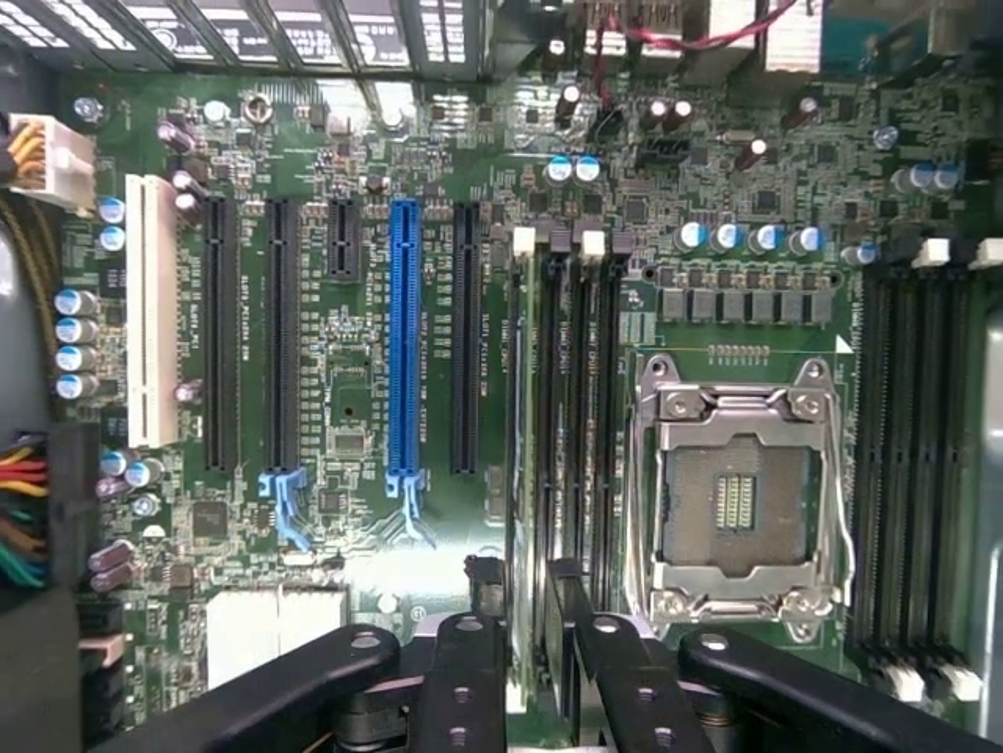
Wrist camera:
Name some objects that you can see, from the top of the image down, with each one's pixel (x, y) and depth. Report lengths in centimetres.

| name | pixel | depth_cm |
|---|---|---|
| white cable connector | [68, 182] | 19.1 |
| green motherboard | [423, 344] | 21.3 |

